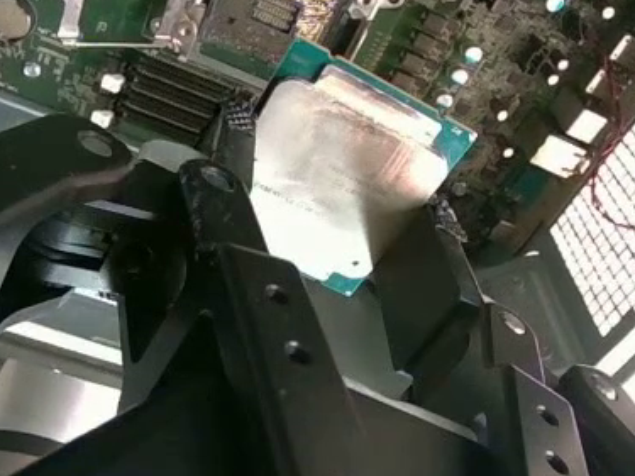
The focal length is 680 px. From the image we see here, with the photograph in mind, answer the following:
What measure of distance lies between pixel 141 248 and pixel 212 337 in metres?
0.03

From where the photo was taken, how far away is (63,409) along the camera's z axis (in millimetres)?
394

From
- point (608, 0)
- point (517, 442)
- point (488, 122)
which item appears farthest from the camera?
point (488, 122)

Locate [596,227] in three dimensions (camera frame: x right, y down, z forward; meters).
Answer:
(0.125, -0.005, 0.306)

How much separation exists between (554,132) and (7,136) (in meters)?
0.28

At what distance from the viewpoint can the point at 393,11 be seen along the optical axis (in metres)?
0.31

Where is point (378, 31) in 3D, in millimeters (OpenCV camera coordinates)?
(28, -97, 314)

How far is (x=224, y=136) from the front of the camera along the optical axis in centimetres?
13.3

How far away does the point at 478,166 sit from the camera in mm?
359

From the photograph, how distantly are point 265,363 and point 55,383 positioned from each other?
1.209 ft

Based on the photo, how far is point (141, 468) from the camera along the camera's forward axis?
6.4 centimetres

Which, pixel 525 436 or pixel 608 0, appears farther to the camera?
pixel 608 0

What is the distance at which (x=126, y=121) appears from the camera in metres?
0.34

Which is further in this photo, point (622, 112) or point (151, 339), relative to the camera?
point (622, 112)

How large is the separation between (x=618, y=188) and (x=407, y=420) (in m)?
0.25

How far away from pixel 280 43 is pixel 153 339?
237 mm

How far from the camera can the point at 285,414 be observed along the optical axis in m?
0.07

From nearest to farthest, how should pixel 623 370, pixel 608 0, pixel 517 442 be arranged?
pixel 517 442, pixel 623 370, pixel 608 0

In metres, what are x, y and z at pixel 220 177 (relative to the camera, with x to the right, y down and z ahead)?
(-0.017, -0.011, 0.116)

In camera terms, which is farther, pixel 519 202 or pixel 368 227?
pixel 519 202

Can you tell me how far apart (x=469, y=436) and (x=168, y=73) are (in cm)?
26.9

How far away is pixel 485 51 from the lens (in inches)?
12.64

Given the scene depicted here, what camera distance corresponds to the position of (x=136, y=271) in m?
0.11
